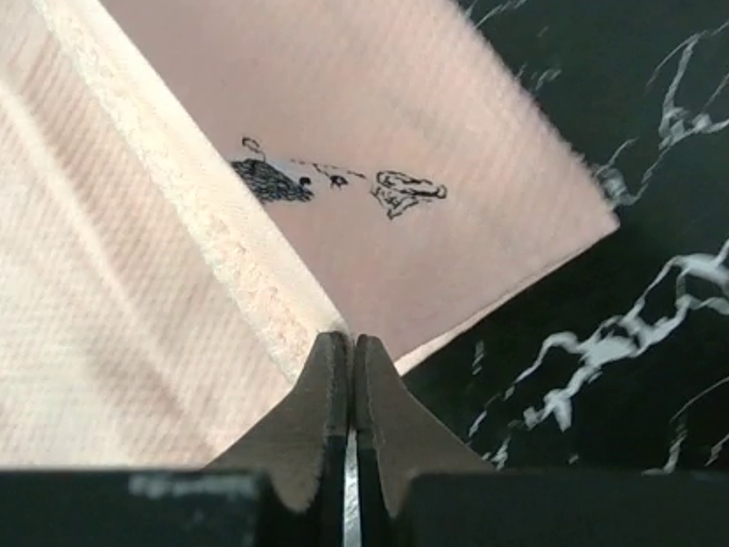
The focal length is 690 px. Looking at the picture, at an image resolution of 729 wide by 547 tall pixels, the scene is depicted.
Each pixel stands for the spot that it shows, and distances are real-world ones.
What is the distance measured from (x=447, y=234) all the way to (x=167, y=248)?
126 millimetres

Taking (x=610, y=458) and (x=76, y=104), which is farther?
(x=76, y=104)

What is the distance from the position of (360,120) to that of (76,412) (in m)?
0.169

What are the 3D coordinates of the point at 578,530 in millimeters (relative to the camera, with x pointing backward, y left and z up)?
(-33, -10, -12)

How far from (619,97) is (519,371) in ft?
0.356

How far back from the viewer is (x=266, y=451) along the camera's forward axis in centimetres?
8.6

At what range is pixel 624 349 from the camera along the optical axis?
249mm

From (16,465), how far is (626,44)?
0.295 metres

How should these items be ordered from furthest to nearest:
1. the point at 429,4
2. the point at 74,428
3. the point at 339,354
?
the point at 74,428, the point at 429,4, the point at 339,354

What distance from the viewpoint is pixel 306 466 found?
0.080 m

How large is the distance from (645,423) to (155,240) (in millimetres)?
201

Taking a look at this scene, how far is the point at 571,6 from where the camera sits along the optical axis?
0.260m

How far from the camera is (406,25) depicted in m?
0.233

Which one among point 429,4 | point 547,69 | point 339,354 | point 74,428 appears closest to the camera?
point 339,354

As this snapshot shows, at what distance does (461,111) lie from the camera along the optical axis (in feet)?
0.744

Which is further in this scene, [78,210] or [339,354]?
[78,210]

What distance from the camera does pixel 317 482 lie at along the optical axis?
7.4 cm

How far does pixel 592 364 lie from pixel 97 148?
0.217 meters

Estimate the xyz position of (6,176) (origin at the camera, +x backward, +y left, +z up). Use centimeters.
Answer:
(-29.4, 15.5, 4.2)

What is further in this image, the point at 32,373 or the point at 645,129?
the point at 32,373

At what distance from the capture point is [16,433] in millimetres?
285

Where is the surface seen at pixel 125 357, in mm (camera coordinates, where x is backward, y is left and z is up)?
(-279, 97, -34)

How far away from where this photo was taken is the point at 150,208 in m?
0.282
